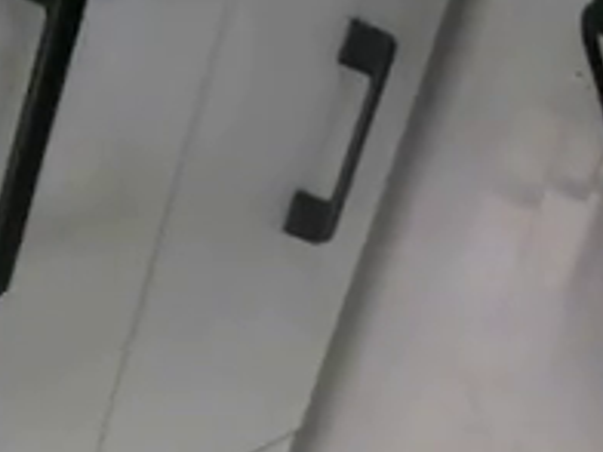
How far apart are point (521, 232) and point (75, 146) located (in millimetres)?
388

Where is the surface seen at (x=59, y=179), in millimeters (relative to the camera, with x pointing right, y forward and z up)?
(-74, 313, 14)

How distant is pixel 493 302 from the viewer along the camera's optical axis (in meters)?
0.649

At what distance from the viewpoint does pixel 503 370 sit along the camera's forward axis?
648 mm

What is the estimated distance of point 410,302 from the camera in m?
0.671

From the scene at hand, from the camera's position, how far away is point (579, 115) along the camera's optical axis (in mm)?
621

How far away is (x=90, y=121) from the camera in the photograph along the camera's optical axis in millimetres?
319

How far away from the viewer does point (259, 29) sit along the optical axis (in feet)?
1.301

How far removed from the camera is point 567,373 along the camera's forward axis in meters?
0.633

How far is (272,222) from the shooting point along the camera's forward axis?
1.533ft

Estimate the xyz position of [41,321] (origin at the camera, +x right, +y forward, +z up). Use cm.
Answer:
(-8.5, 32.9, -3.2)

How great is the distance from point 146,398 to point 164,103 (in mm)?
129

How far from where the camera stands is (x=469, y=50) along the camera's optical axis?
2.104 ft

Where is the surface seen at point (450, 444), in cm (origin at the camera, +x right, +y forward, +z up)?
(10.2, 66.2, -14.8)

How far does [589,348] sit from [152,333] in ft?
1.105
